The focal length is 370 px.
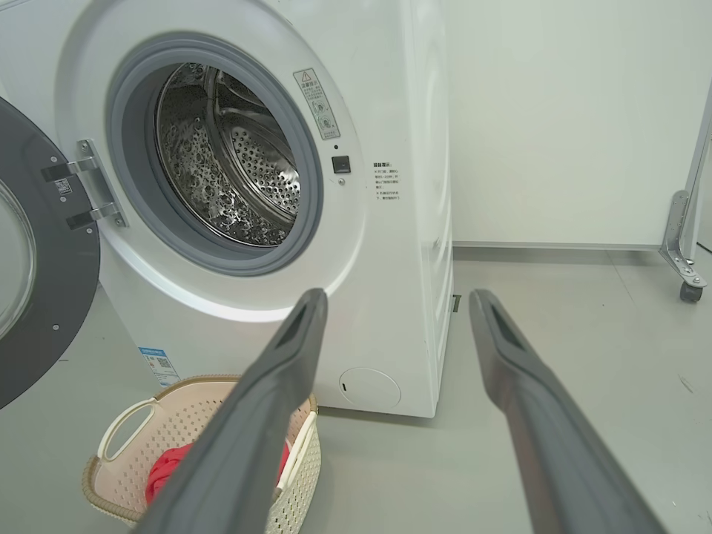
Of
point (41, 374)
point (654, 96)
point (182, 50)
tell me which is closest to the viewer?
point (182, 50)

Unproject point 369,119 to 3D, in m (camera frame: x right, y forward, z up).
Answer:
(0.014, 0.406, 0.161)

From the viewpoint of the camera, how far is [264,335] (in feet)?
1.948

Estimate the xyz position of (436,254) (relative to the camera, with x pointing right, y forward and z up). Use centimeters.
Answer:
(12.9, 59.0, 2.3)

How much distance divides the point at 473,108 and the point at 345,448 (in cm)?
82.2

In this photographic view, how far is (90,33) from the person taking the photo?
18.31 inches

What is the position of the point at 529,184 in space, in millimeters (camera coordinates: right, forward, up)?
(452, 941, 220)

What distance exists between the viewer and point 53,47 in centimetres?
47.8

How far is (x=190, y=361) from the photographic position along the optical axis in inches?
27.13

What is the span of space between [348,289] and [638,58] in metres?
0.820

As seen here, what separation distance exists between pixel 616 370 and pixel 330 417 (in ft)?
1.848

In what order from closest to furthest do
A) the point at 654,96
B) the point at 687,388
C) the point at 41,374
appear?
1. the point at 41,374
2. the point at 687,388
3. the point at 654,96

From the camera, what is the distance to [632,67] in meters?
0.760

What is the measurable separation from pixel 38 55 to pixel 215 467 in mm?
652

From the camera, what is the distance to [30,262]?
48.7cm

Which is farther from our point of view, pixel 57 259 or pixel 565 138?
pixel 565 138

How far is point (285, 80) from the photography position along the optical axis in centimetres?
43.1

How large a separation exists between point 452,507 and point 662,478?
0.311m

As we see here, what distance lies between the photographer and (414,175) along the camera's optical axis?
0.416 meters

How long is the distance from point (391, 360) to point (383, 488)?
19.5 centimetres

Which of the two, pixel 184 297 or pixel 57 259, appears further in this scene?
pixel 184 297

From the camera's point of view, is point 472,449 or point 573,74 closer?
point 472,449

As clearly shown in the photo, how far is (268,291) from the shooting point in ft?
1.890
